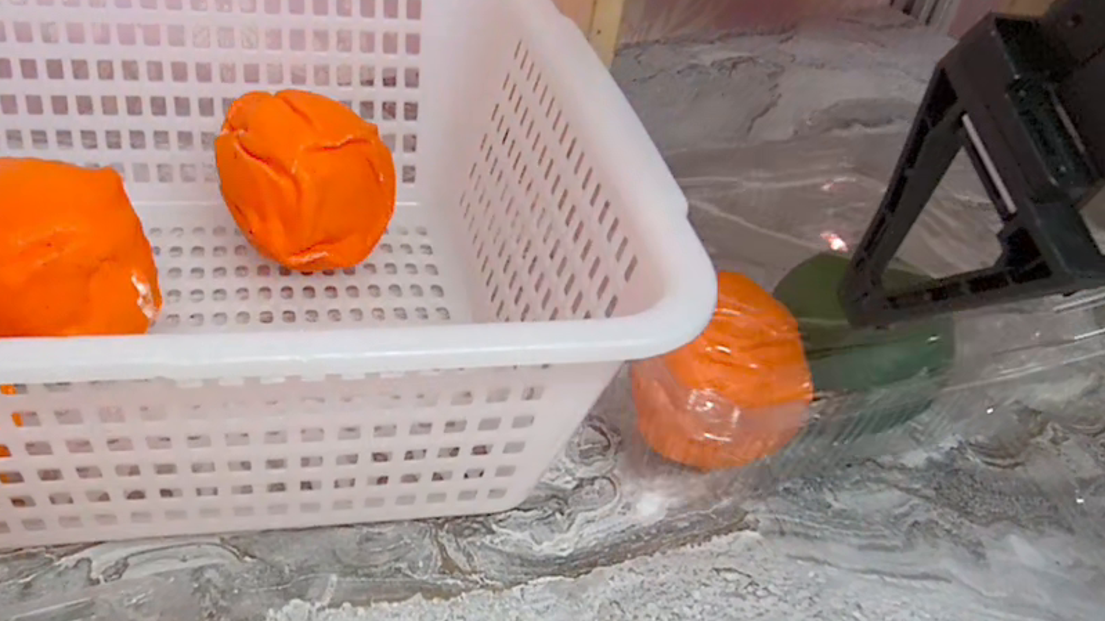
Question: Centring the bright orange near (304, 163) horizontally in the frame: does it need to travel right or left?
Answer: Right

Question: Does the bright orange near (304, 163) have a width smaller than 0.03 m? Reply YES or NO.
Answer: NO

